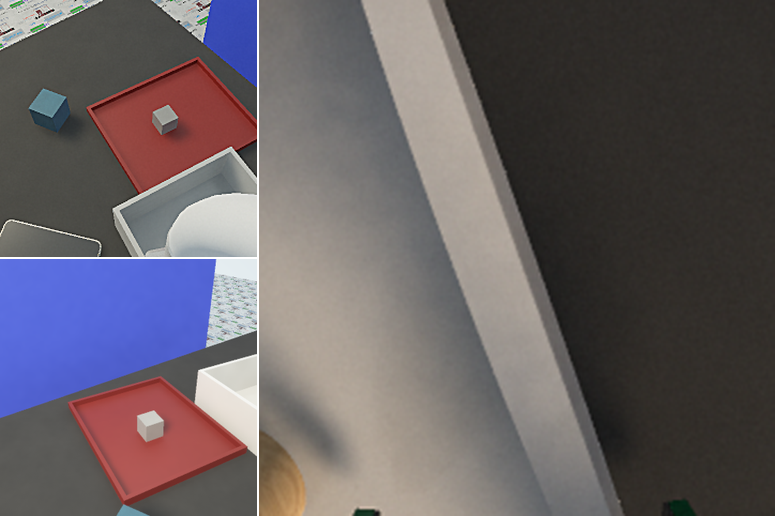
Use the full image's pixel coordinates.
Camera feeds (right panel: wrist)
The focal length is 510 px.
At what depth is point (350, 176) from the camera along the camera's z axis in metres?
0.125

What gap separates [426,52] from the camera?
0.050 m

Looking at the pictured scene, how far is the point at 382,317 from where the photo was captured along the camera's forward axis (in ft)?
0.427

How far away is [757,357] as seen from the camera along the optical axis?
0.439 feet

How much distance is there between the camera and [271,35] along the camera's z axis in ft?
0.394

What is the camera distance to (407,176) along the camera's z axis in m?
0.125

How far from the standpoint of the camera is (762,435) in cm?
13.7

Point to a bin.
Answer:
(277,299)

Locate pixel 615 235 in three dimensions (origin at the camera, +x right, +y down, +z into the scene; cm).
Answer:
(2.5, -0.6, 13.0)

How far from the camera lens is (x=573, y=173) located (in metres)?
0.128

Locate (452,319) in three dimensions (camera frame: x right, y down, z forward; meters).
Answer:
(-0.017, 0.016, 0.130)
